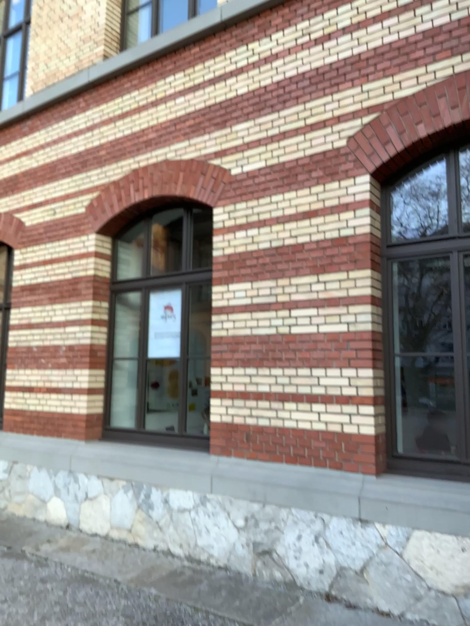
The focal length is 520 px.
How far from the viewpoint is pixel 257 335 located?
4.62 metres

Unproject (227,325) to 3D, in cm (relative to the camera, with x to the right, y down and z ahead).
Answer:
(-6, 18, 482)

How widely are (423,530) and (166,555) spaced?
7.11 ft

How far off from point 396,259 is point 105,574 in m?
3.59

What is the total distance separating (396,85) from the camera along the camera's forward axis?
4137 mm

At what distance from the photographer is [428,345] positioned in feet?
13.8

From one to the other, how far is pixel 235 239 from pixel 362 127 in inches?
58.0

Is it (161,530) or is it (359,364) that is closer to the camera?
(359,364)

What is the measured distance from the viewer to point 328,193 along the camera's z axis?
4.36 metres

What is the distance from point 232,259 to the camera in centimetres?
488

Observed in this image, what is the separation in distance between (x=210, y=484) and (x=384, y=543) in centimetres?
154

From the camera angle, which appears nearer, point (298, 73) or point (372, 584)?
point (372, 584)

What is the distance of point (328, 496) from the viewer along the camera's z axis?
13.1ft

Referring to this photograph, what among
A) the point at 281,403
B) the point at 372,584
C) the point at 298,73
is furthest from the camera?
the point at 298,73

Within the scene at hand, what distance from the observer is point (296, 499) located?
4129 mm

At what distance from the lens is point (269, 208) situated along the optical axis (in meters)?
4.69

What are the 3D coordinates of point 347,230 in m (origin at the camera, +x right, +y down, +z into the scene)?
(0.92, -0.62, 4.23)

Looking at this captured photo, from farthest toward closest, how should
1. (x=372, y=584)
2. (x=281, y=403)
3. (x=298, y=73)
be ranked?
(x=298, y=73), (x=281, y=403), (x=372, y=584)

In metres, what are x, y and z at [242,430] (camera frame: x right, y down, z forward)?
(0.07, 1.09, 4.60)

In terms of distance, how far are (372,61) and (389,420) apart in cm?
291

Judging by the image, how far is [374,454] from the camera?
397 centimetres

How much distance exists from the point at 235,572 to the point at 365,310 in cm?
229

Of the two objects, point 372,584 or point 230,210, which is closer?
point 372,584
